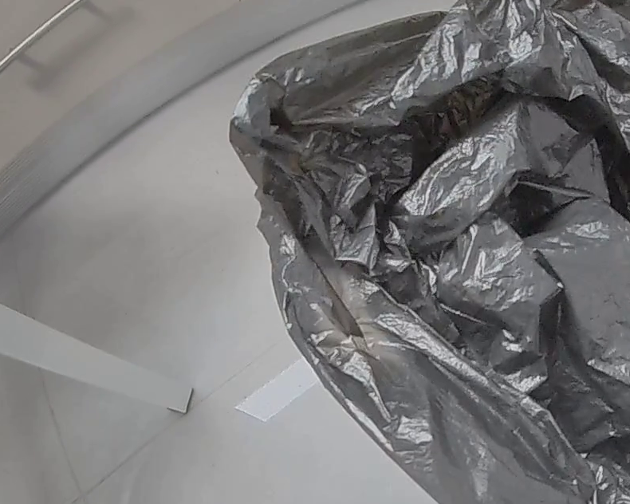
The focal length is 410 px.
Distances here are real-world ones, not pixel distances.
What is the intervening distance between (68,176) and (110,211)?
6.20 inches

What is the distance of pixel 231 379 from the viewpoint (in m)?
0.394

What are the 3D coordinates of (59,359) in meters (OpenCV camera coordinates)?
(-0.176, 0.064, 0.258)

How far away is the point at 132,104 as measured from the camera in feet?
2.106

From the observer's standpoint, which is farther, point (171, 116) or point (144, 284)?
point (171, 116)

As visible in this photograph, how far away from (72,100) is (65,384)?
0.362 metres

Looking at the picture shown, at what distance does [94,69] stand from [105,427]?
44.0 cm

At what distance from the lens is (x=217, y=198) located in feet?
1.718

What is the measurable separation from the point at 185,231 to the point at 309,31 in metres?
0.413

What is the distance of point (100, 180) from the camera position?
61.6 centimetres

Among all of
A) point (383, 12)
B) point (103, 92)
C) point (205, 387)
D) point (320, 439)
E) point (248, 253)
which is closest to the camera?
point (320, 439)

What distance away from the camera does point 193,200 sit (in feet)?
1.754

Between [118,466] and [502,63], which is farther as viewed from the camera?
[118,466]

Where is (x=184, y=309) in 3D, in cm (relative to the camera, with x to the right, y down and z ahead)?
(-14.4, 5.8, 45.2)

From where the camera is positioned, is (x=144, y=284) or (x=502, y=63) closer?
(x=502, y=63)

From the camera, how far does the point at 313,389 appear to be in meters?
0.367

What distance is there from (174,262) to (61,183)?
0.325 metres

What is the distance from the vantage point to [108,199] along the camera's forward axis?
0.587 m

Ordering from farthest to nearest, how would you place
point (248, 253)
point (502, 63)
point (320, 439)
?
point (248, 253), point (320, 439), point (502, 63)

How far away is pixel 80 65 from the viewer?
0.503 m

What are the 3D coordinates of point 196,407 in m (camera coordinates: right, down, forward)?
(-0.121, 0.148, 0.388)

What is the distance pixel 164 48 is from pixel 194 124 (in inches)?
4.55

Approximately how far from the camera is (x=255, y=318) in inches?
16.63
